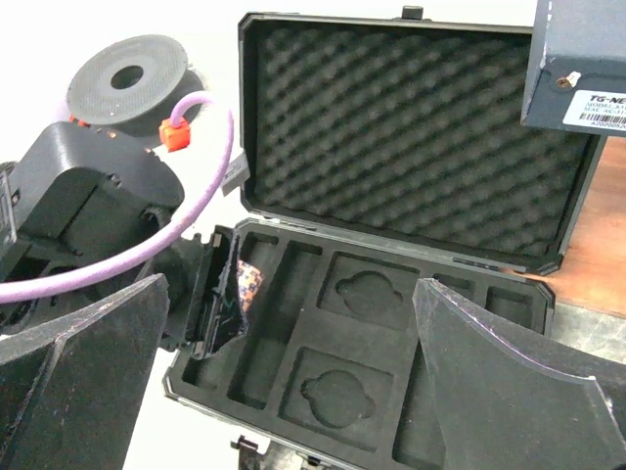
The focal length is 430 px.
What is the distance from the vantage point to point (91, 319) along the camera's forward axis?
3.91 inches

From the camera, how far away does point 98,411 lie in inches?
3.98

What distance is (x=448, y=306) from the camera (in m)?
0.12

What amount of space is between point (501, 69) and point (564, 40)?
19.7 cm

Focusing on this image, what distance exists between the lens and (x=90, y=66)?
2.227ft

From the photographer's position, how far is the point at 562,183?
380 millimetres

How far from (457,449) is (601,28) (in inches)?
7.12

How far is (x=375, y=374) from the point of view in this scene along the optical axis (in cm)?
39.0

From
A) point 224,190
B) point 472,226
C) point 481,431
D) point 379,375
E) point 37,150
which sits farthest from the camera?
point 472,226

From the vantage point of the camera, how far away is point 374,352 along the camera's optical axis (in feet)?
1.28

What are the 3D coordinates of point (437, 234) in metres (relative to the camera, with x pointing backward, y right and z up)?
(-0.440, 0.128, 0.001)

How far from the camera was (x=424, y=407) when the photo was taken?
0.38 m

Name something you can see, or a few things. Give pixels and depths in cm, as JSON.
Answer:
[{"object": "tray", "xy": [342, 353], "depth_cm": 39.5}]

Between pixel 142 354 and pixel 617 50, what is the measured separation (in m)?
0.21

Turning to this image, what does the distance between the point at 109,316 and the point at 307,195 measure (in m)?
0.38

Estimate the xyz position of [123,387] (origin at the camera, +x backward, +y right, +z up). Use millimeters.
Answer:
(-115, -52, -42)

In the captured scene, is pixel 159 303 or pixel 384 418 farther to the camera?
pixel 384 418

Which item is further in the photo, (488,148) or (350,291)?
(350,291)
